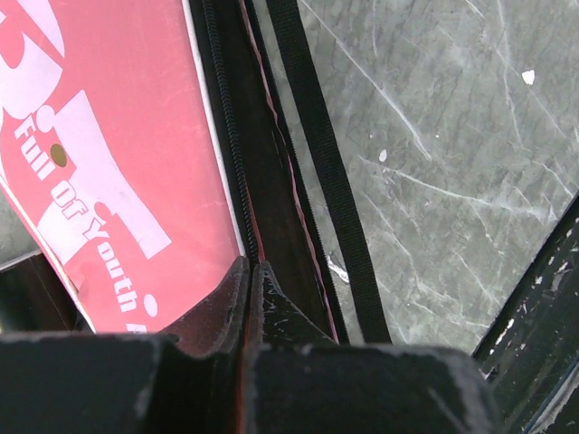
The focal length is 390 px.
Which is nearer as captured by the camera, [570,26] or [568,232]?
[570,26]

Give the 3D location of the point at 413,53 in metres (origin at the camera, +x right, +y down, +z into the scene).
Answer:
(0.080, -0.105, 0.256)

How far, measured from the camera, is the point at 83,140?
0.638 ft

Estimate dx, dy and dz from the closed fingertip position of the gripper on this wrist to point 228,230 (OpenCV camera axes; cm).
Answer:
(-1.2, -1.3, 1.0)

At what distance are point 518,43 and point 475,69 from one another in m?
0.03

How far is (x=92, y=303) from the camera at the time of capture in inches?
7.36

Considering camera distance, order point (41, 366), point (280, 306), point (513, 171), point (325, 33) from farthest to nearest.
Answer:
point (513, 171) → point (325, 33) → point (280, 306) → point (41, 366)

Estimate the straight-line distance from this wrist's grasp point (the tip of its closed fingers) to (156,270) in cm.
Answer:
5.4

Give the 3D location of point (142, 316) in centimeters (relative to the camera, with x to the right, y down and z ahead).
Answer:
(-6.9, 4.7, 17.8)

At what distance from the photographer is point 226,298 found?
10.0cm

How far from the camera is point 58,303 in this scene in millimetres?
231

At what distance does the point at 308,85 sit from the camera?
0.26 metres

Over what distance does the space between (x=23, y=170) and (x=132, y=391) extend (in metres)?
0.23

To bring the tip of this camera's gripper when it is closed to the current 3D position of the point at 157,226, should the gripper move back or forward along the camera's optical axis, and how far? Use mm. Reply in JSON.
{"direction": "forward", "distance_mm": 23}

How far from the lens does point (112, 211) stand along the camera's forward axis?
0.601 feet

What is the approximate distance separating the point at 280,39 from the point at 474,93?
13.2 centimetres

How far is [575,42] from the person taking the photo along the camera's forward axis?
0.26 m

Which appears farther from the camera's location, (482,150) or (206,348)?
(482,150)

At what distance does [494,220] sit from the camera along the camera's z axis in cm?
28.0

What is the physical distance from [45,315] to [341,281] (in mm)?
192

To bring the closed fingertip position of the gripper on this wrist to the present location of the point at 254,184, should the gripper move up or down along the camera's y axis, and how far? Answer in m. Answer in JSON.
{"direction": "up", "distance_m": 0.039}

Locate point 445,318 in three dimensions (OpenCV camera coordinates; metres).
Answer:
(0.115, 0.075, 0.292)

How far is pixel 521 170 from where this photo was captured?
0.27 meters

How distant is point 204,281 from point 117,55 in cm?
11.7

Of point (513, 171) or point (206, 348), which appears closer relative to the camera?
point (206, 348)

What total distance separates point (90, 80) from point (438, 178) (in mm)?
222

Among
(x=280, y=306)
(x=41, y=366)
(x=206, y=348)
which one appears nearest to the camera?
(x=41, y=366)
